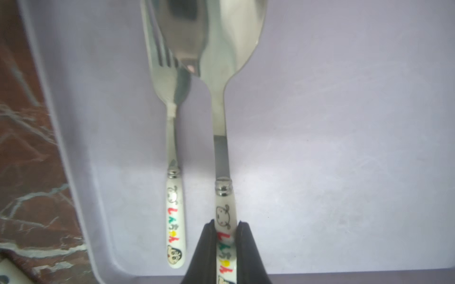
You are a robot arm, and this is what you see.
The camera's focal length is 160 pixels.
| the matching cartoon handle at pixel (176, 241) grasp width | 13mm |
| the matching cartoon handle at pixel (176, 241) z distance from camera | 124mm |
